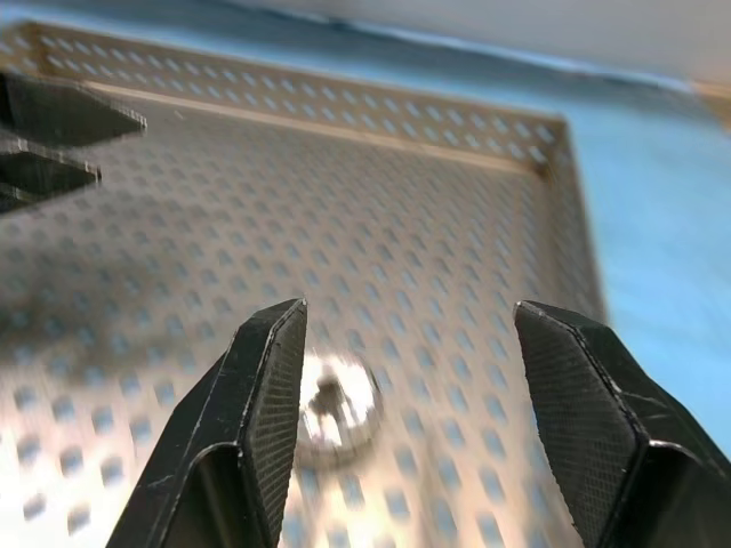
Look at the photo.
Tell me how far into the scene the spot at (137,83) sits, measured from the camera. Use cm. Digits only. 33.5
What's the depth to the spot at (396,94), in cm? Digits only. 30.0
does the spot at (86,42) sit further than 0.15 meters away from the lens Yes
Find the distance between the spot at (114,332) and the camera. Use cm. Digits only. 17.9
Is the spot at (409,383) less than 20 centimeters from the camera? Yes
